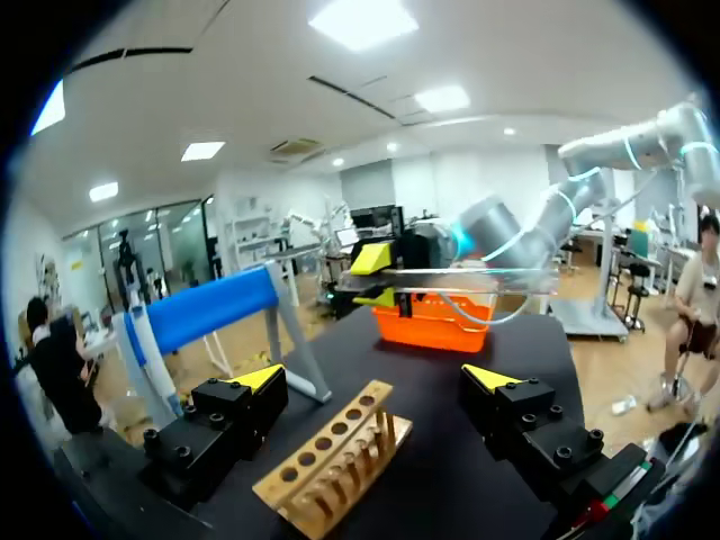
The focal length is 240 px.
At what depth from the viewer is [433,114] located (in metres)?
2.905

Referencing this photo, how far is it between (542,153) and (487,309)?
5.178 metres

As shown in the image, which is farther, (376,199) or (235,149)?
(376,199)

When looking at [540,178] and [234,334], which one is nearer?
[234,334]

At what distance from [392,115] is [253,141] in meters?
2.153

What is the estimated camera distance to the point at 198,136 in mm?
2062

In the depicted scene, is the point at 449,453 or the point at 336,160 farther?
the point at 336,160

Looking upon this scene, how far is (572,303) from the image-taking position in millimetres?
1924

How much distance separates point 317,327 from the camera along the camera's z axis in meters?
2.542

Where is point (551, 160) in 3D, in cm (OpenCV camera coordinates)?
(377.5, -255.6, 346.5)

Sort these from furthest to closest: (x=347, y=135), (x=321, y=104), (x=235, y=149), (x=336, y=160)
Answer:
(x=336, y=160)
(x=347, y=135)
(x=235, y=149)
(x=321, y=104)

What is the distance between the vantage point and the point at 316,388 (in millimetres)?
414

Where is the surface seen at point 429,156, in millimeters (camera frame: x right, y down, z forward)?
(1313, -2870, 4848)

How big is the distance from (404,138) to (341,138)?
115.8cm

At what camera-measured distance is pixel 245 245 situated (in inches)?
164.98

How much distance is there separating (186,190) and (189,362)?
4331mm

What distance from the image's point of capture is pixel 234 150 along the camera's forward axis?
3.006 m

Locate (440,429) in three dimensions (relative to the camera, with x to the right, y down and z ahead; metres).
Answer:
(0.110, 0.237, 0.321)

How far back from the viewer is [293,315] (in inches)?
15.86

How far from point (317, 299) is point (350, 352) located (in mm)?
2678

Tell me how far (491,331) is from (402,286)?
1.636ft

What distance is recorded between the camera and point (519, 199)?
4.112 metres

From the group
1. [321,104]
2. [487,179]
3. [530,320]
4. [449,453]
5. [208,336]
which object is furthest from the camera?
[487,179]
